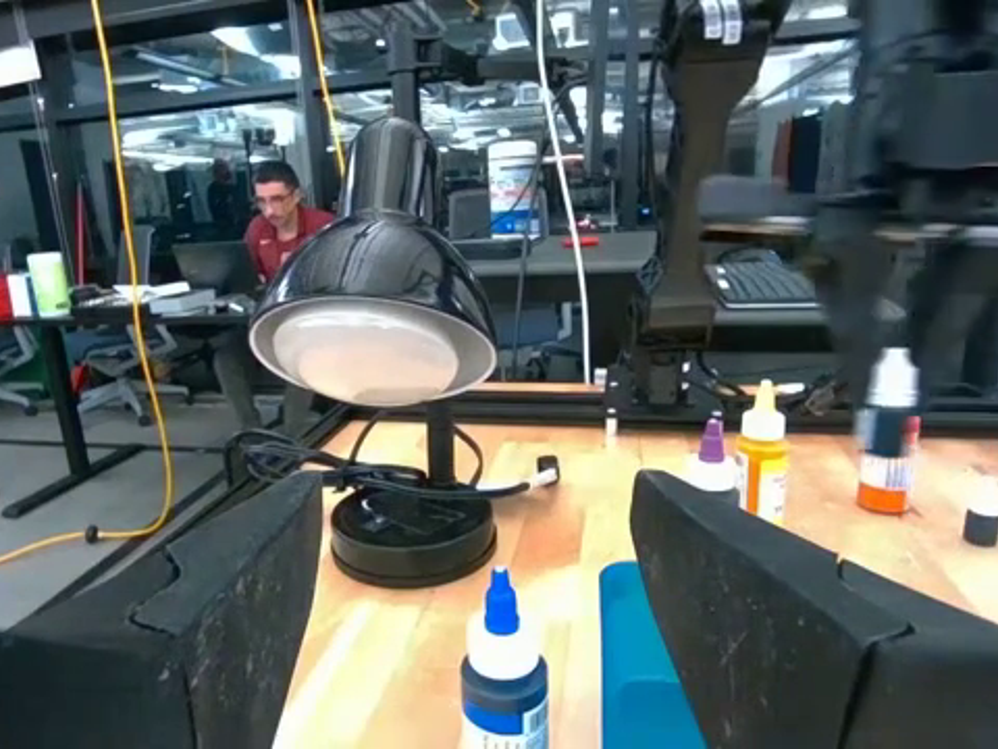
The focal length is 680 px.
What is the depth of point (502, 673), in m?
0.26
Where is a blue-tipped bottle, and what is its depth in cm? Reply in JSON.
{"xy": [506, 706], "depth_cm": 25.7}
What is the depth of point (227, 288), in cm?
245.9
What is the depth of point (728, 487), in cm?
40.9
